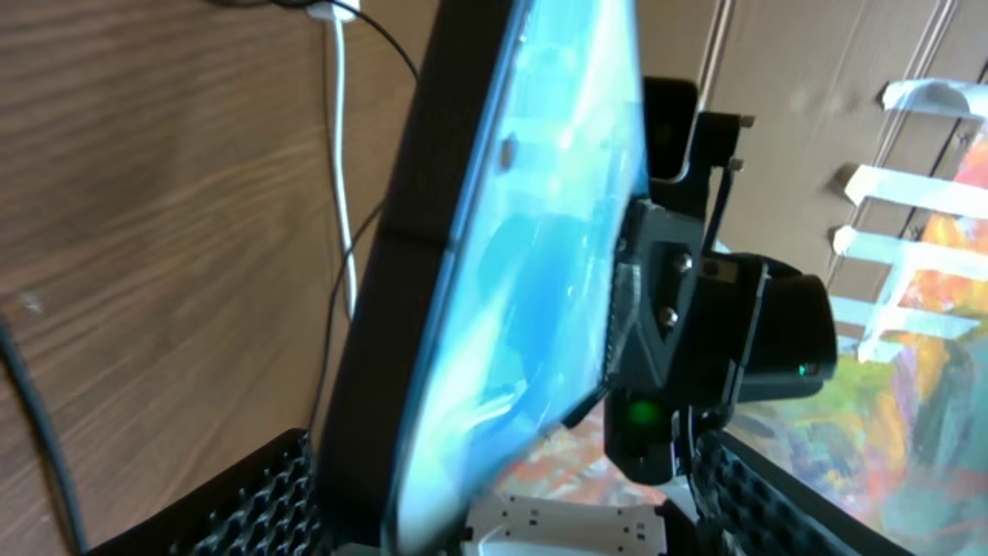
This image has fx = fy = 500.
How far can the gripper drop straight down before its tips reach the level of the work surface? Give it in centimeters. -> 21.3 centimetres.
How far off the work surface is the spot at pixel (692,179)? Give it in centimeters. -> 27.7 centimetres.
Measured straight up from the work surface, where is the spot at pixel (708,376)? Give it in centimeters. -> 28.5 centimetres.
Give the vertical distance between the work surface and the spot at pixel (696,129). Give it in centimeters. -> 27.6 centimetres.
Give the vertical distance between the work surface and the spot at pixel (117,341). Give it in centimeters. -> 0.0 centimetres.
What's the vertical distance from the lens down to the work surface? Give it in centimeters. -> 21.9 centimetres.
